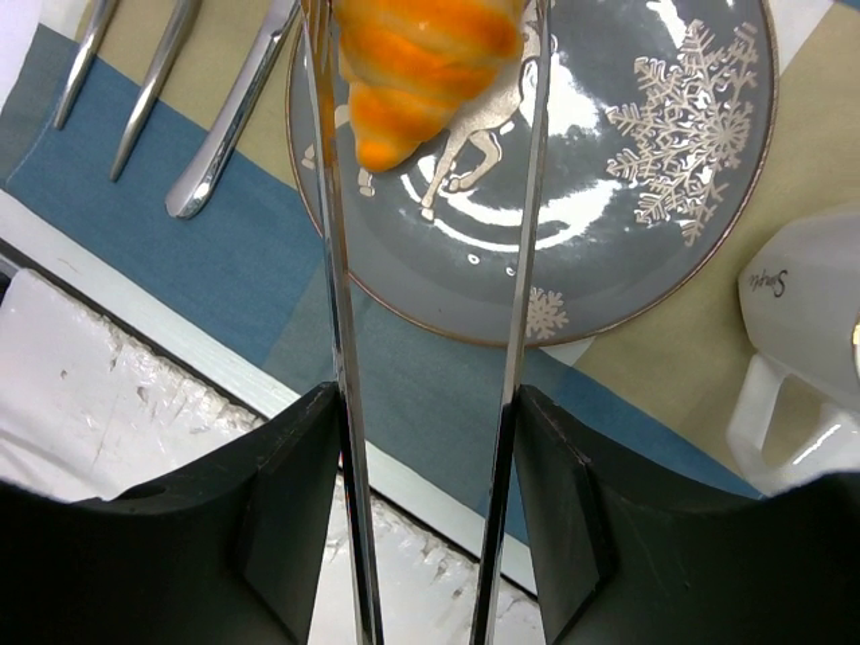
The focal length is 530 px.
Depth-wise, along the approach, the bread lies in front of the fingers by 134mm.
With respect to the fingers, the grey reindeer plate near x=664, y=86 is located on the right.
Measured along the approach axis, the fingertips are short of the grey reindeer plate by 147mm.
